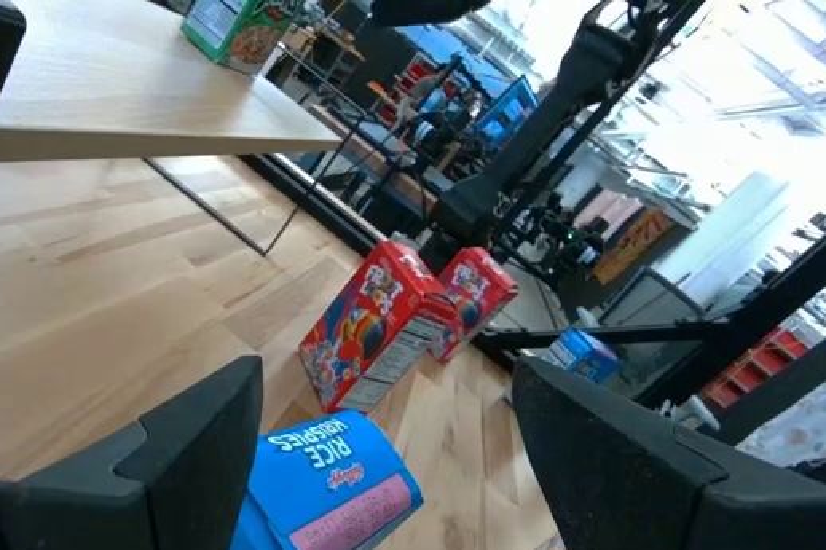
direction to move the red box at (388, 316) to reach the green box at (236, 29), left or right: left
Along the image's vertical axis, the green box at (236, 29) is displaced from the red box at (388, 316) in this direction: up.
